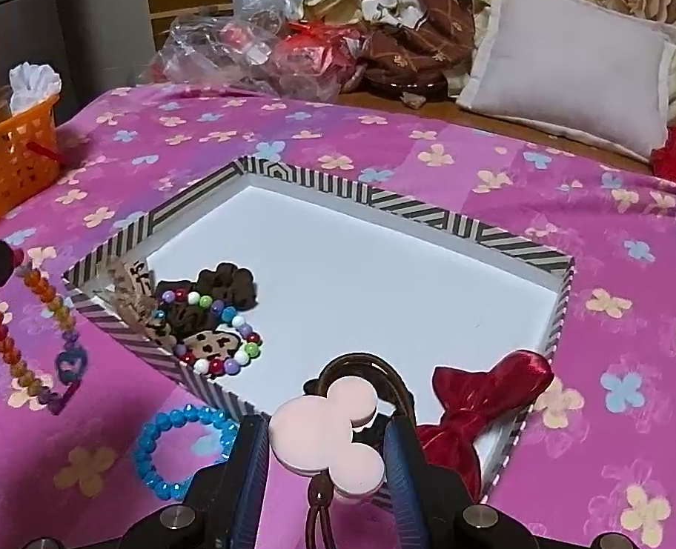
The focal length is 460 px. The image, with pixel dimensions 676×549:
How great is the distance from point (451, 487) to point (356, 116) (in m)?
0.641

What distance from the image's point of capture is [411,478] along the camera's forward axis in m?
0.087

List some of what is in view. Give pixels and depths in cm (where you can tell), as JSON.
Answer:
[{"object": "box", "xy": [403, 211], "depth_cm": 38.5}, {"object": "beaded bracelet", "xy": [225, 337]}, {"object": "red bow", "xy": [485, 393], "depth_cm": 24.0}, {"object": "pink mouse-head hair tie", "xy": [330, 441]}, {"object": "blue bead bracelet", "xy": [181, 448]}]

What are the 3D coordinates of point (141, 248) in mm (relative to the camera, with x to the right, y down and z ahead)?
(-170, -25, 373)

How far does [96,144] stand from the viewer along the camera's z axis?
1.984 ft

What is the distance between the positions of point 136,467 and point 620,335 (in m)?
0.353

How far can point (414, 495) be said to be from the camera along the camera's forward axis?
82mm

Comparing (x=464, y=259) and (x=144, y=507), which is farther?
(x=464, y=259)

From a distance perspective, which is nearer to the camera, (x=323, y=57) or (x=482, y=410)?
(x=482, y=410)

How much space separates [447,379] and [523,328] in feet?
0.278

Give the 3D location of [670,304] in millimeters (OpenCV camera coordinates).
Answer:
(301, 20, 333)

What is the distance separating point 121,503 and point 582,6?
107.2 cm

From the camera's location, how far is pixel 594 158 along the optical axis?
2.225 feet

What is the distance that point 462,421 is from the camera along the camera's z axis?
0.746 ft

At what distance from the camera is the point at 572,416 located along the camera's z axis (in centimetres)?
25.2

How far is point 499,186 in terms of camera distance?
474mm

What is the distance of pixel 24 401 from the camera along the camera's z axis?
0.259 m
